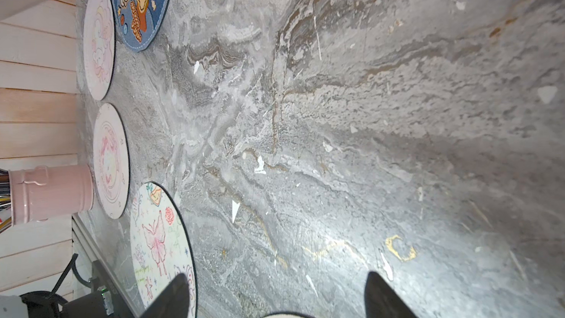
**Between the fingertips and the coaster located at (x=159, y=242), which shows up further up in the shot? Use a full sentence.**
In the shot, the coaster located at (x=159, y=242) appears further up.

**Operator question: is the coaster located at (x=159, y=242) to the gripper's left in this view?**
yes

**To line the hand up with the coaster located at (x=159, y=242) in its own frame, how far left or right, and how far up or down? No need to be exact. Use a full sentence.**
It's 0.15 m left and 0.16 m down in the gripper's frame.

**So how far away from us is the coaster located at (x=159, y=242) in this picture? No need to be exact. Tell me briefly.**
Roughly 0.32 m from the viewpoint.

